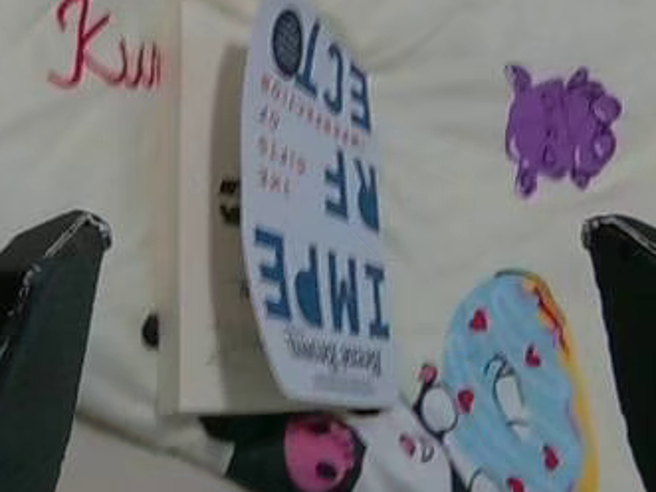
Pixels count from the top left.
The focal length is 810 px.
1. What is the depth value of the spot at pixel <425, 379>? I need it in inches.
The z-distance from the camera to the spot at pixel <425, 379> is 18.2 in.
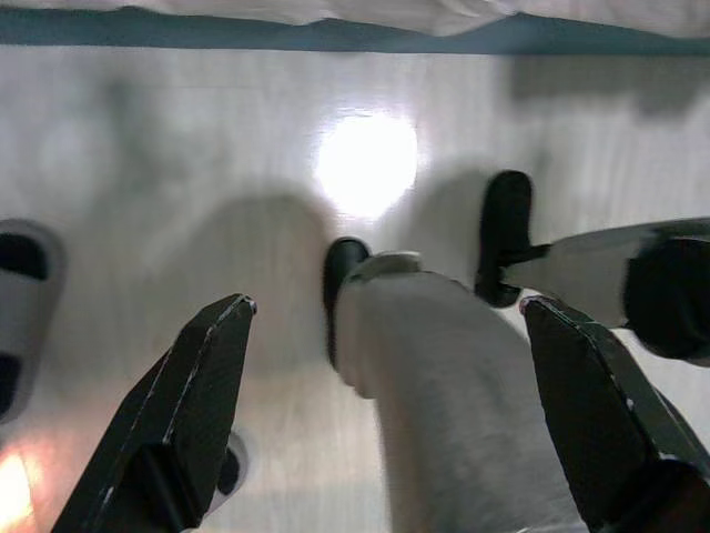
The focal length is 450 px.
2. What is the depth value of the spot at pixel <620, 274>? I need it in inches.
The z-distance from the camera to the spot at pixel <620, 274> is 14.0 in.
